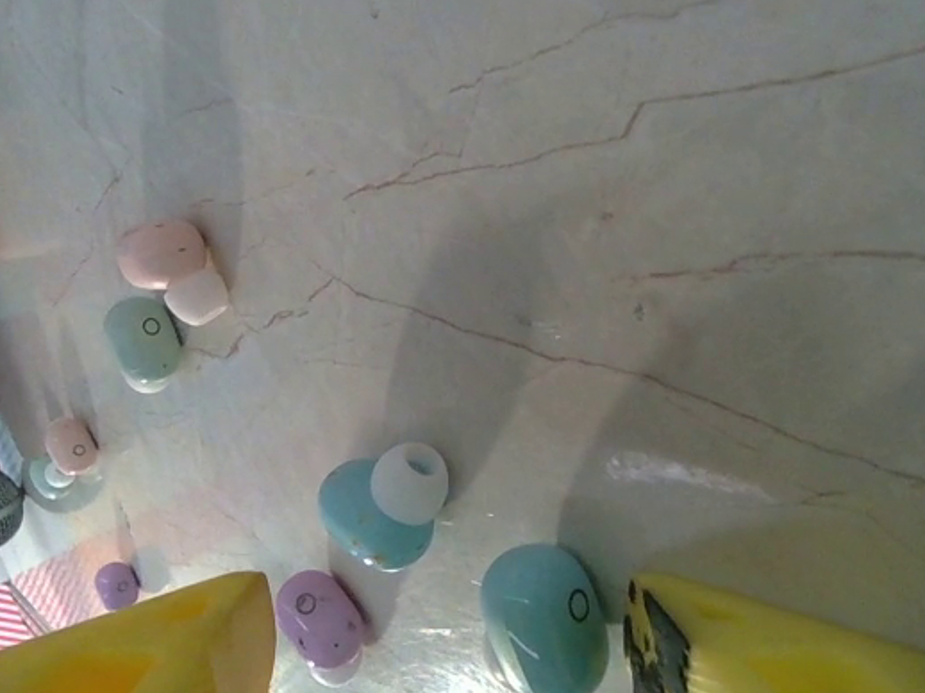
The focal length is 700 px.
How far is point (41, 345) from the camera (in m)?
0.274
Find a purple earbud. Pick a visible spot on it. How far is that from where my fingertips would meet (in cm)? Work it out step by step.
Where the fingertips would meet: pixel (449, 610), depth ~ 9.3 cm
Purple earbud: pixel (318, 617), depth ~ 14.6 cm
Ahead = object depth - fingertip depth = 14.6 - 9.3 = 5.3 cm
Right of the fingertips ~ -2.6 cm
Down from the fingertips ~ 2.2 cm
Straight-line distance = sqrt(ahead**2 + right**2 + down**2) = sqrt(5.3**2 + (-2.6)**2 + 2.2**2) = 6.3 cm
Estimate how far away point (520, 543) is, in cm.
10.6
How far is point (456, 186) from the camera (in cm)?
9.0
